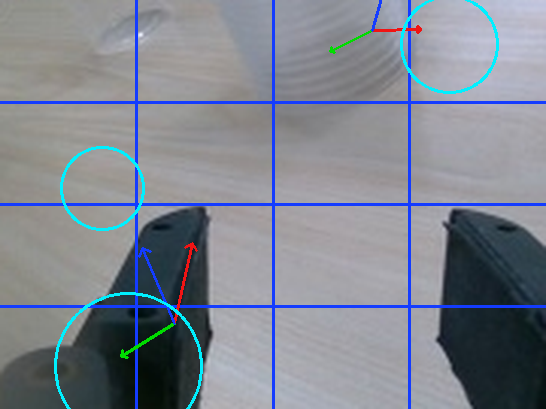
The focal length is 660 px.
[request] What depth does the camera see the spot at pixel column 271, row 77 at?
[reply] Approximately 25.6 cm.
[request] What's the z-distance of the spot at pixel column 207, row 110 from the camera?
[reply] Somewhere near 29.1 cm.
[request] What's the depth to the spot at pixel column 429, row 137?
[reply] 22.3 cm from the camera.
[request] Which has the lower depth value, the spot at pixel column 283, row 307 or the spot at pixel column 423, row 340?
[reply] The spot at pixel column 423, row 340 is nearer.
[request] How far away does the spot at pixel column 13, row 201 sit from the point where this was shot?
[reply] I'd say 29.2 cm.
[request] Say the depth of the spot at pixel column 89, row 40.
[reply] Close to 38.3 cm.
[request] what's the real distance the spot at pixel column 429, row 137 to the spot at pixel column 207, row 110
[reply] About 10.7 cm apart.
